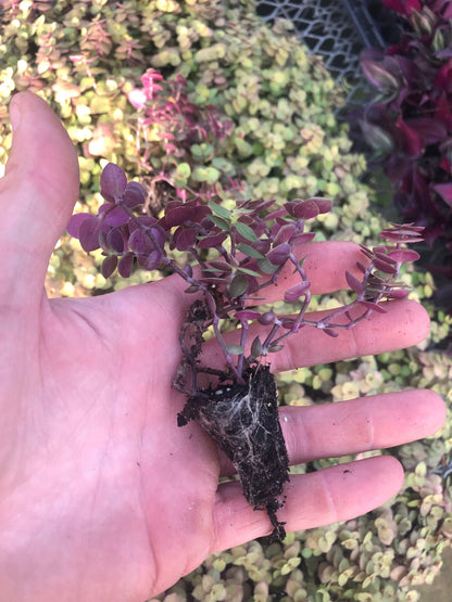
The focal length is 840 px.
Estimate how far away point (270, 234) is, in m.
0.258
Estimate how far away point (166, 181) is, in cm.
33.1
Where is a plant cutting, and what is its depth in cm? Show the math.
Location: (237, 303)
Edges: (110, 163), (283, 537)
Apparent size = √((283 − 110)² + (537 − 163)²) = 412 px
Physical size ≈ 12.4 cm
Distance from the camera = focal length × physical size ÷ apparent size = 840 × 12.4 ÷ 412 = 25.3 cm
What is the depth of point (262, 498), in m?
0.258
